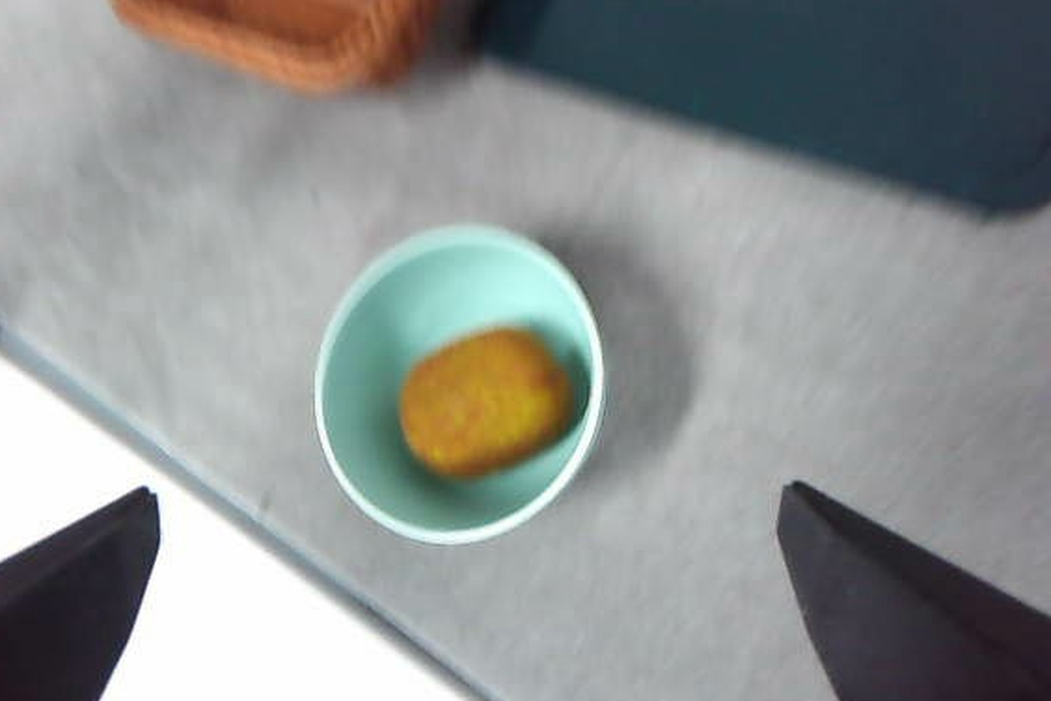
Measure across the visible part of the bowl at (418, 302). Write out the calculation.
Real size ~ 12.2 cm
Opposite edges: (459, 226), (459, 541)
Size in the image = 541 - 226 = 315 px
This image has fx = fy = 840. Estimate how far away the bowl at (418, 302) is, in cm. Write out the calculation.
Distance = focal length * real size / size in the image = 840 * 12.2 / 315 = 32.5 cm
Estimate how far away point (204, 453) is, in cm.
42.2
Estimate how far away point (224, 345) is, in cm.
43.4
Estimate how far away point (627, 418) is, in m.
0.344
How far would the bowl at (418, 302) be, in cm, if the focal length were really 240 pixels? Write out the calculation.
Distance = focal length * real size / size in the image = 240 * 12.2 / 315 = 9.3 cm
